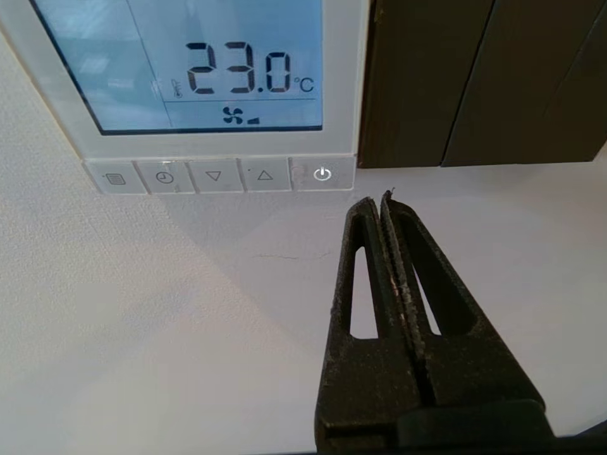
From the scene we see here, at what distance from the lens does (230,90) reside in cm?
10.9

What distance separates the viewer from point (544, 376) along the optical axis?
0.333 m

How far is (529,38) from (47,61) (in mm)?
121

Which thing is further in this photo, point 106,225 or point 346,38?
point 106,225

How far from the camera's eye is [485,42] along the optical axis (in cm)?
10.2

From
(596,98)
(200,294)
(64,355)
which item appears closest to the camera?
(596,98)

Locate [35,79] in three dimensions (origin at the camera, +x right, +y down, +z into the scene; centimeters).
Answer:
(-6.8, -3.8, 10.6)

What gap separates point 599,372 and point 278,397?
27.3 cm

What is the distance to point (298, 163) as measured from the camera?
0.126 m

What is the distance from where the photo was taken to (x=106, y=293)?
0.227m

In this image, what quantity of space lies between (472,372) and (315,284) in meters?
0.148

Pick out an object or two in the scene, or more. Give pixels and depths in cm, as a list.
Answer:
- dark wood panel [471,83]: 11.2 cm
- power button [322,174]: 13.0 cm

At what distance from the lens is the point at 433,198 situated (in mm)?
165

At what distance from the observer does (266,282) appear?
0.218m

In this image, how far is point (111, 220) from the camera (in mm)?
177

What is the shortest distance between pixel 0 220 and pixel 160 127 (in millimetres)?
111

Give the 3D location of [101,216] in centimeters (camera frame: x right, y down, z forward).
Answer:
(-8.5, -0.5, 17.5)

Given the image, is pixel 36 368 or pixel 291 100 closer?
pixel 291 100
